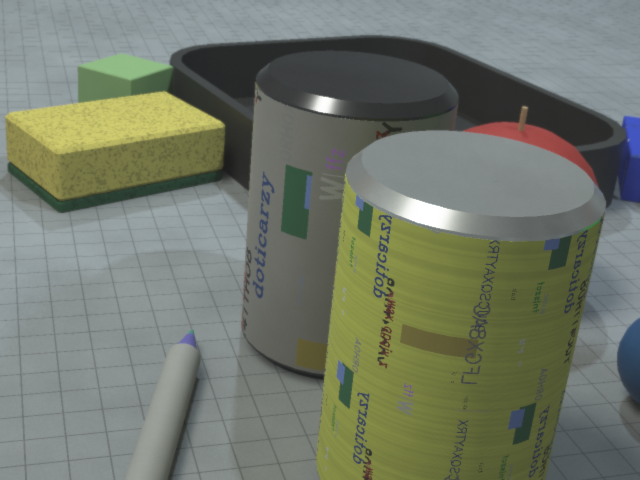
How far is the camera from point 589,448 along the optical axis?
0.36 meters

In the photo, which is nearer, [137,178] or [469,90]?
[137,178]

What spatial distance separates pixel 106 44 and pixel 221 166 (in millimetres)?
288

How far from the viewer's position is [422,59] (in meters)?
0.72

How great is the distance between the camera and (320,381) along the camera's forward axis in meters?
0.38

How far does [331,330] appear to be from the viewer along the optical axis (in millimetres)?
303

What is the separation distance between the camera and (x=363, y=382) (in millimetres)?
288

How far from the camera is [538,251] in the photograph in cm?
25.9

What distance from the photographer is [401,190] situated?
26.7cm

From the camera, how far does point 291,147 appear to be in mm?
346

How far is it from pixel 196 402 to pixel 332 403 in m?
0.07

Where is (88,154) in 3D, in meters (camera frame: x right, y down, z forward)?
(-0.113, -0.042, 0.493)

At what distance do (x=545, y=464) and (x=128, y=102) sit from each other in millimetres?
337

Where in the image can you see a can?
(454, 308)

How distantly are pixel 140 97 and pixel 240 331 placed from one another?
0.21 m

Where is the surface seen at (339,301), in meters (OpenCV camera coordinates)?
(0.006, 0.018, 0.293)

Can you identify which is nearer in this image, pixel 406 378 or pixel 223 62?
pixel 406 378

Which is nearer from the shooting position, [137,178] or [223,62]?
[137,178]
